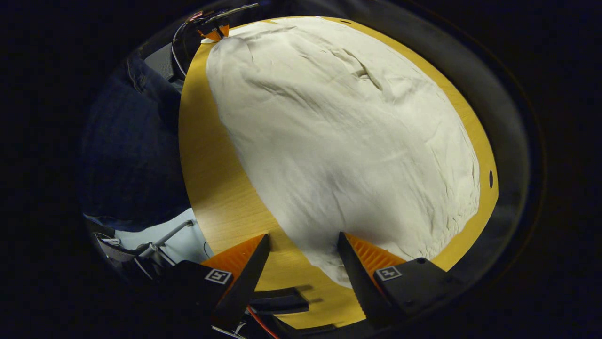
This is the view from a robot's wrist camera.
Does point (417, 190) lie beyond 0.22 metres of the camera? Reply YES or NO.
NO

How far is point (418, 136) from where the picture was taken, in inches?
6 inches

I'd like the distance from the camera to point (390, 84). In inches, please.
7 inches

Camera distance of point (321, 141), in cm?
15 centimetres

